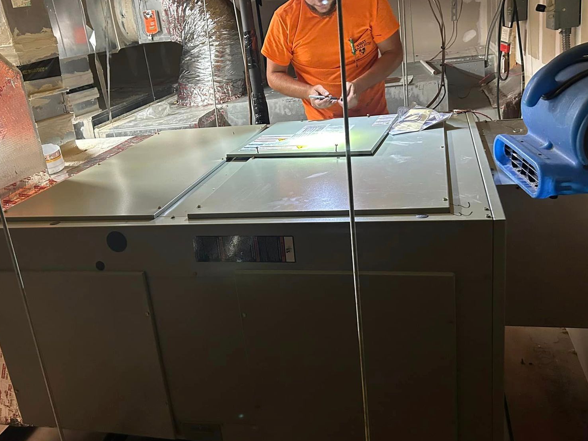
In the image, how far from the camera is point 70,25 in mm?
2607

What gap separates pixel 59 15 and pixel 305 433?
242cm

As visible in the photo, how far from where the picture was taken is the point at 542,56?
2.84 m

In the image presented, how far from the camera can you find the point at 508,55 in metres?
3.53

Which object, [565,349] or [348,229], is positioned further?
[565,349]

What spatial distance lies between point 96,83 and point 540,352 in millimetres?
3305

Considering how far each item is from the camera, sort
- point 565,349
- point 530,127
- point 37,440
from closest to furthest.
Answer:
point 530,127
point 37,440
point 565,349

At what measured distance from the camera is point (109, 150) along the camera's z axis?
66.2 inches

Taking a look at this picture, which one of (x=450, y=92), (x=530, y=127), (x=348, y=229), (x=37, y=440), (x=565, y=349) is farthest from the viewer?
(x=450, y=92)

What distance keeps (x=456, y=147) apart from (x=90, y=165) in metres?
0.99

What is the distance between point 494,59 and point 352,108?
8.59 ft

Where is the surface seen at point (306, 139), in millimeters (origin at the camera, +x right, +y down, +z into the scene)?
(34, -221, 1410)

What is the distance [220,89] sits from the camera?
3518mm

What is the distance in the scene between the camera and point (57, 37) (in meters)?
2.54

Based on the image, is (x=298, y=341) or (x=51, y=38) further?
(x=51, y=38)

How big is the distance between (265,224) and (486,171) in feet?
1.56

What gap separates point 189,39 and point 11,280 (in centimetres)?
282

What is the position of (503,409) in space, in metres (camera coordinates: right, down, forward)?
(0.35, 0.32, 0.91)

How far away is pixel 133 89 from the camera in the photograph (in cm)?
403

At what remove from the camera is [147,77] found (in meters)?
4.31

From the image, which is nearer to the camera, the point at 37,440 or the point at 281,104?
the point at 37,440

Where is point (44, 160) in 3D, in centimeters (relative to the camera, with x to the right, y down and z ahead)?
(-70, -17, 144)

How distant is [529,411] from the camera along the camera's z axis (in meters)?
1.45
